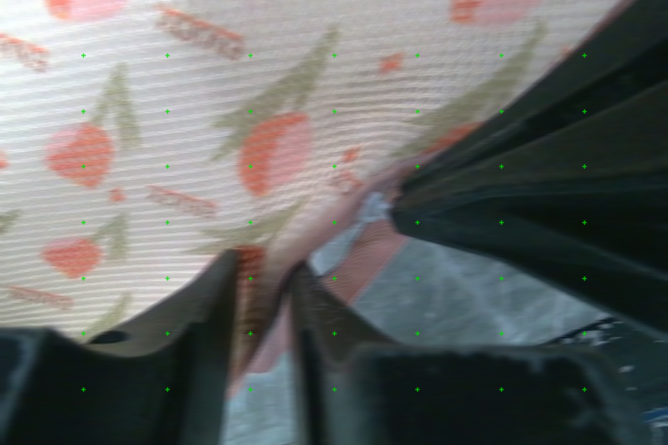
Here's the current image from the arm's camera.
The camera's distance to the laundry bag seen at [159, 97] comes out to 12.2 cm.
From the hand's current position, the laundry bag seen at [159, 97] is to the left.
